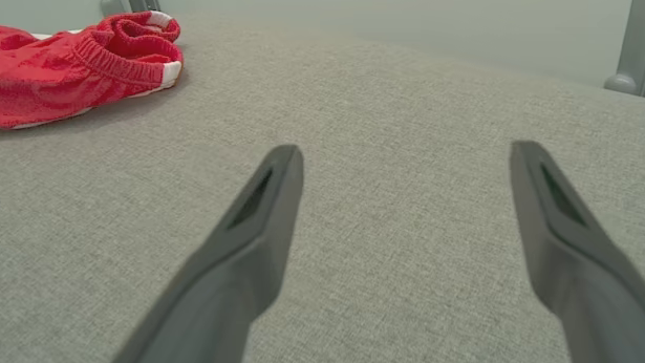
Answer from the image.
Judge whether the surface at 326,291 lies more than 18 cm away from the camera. Yes.
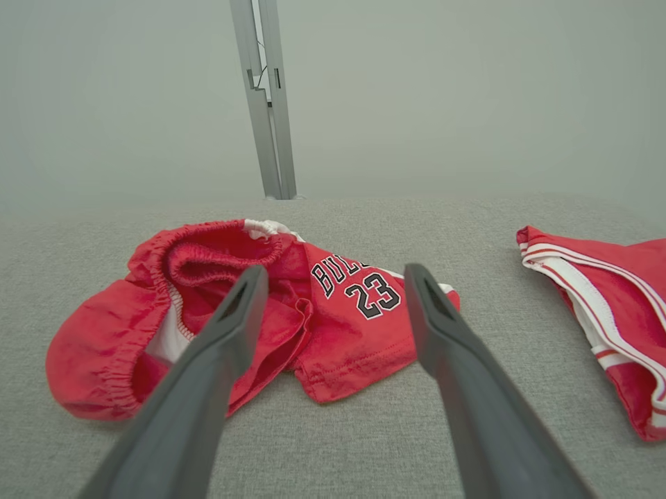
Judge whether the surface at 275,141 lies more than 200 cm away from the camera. No.
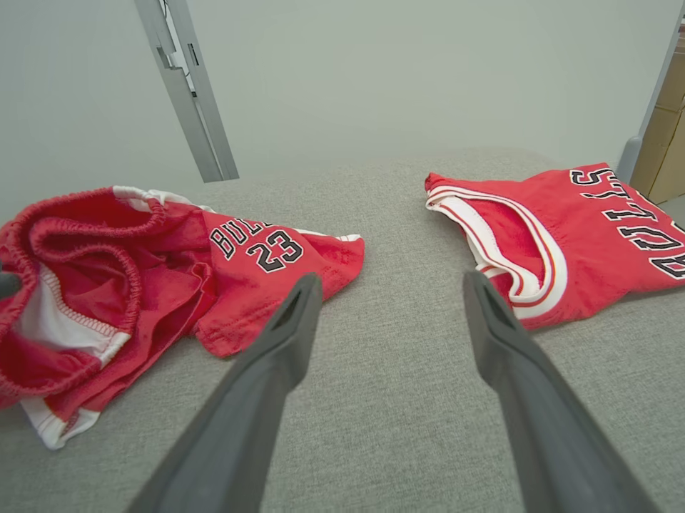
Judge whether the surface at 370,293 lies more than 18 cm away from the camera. Yes.
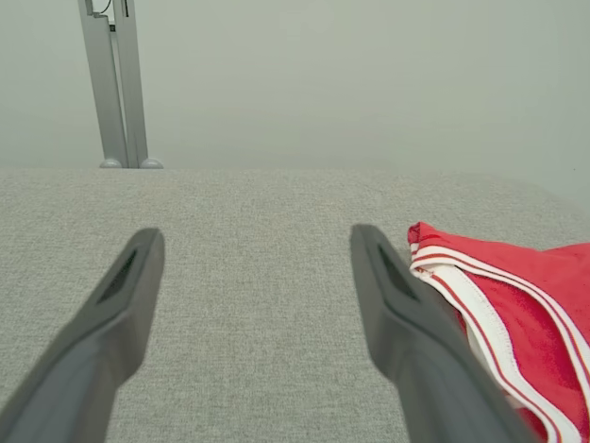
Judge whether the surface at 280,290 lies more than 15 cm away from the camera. Yes.
